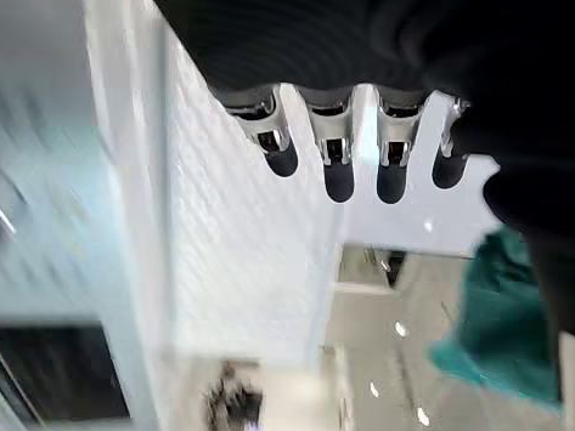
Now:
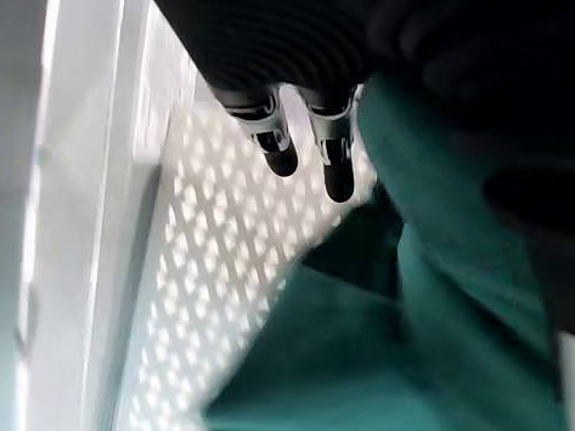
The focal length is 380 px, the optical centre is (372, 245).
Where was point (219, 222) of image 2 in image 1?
hidden
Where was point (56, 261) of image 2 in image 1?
[141, 123]
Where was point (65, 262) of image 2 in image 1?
[146, 124]
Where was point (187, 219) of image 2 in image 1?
hidden
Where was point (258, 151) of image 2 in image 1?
hidden
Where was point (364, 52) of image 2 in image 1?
on the gripper
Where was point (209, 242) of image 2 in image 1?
hidden
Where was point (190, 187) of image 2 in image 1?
hidden
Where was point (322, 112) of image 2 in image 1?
on the gripper
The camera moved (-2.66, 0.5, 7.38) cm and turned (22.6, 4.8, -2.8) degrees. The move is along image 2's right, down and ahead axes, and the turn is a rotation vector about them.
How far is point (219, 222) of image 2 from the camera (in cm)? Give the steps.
Match in image 1: hidden, so can't triangulate
Depth by eye ≈ 25.8 cm
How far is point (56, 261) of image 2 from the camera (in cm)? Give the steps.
Match in image 1: (141, 123)
Lens distortion: small
Without the rotation = (141, 123) rotated by (-22.6, -4.8, 2.8) degrees = (111, 263)
Shift in x = 111 - 56 = 55 px
Pixels from centre = 111 - 372 = -261 px
Depth = (focal length · move right - pixels from centre · move ahead) / shift = (380 · (-2.66) - (-261) · 7.38) / 55 = (-1010.8 - (-1926.18)) / 55 = 915.38 / 55 = 16.6 cm
